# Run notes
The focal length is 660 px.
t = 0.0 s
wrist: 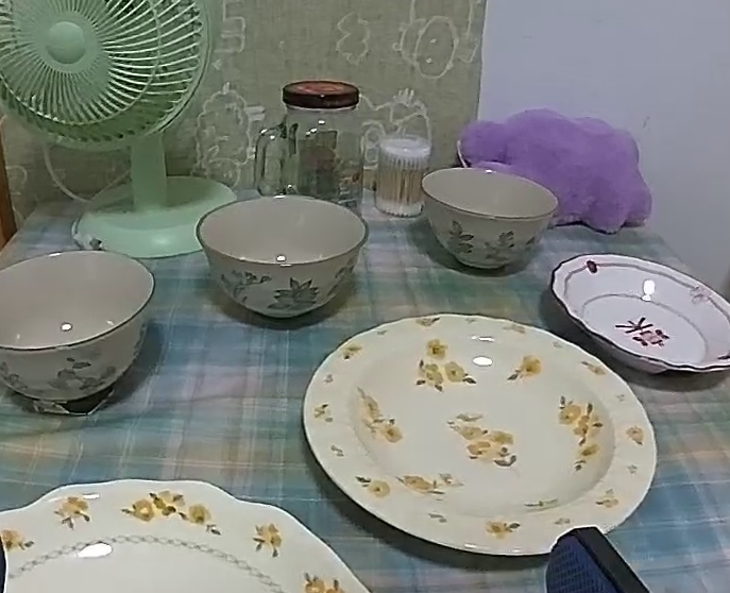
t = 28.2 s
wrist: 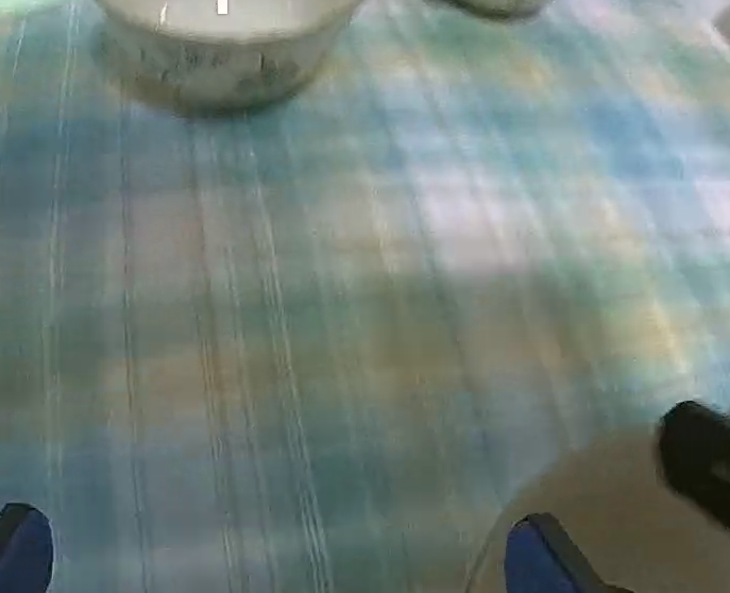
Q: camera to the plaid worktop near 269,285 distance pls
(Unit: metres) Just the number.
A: 0.256
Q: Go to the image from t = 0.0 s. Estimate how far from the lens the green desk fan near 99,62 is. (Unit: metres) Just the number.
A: 0.445
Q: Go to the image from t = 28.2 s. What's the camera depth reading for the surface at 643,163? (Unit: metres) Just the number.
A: 0.348
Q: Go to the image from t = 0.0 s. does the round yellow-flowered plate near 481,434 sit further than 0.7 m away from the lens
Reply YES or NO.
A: NO.
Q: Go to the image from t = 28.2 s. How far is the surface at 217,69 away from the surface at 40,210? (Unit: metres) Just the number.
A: 0.097
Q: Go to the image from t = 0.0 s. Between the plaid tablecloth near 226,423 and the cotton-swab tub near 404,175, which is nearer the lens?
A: plaid tablecloth
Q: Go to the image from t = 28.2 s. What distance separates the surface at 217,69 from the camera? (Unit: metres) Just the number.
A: 0.250
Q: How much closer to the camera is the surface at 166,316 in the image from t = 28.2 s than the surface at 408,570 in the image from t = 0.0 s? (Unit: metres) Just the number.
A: 0.062
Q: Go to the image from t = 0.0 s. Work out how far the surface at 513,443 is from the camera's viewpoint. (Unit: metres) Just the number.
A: 0.380
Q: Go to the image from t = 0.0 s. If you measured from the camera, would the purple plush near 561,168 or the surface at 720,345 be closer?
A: surface at 720,345
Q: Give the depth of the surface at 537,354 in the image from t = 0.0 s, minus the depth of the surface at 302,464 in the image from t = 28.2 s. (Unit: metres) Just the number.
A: 0.205
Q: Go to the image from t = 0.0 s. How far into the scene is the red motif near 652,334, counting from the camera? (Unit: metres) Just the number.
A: 0.507
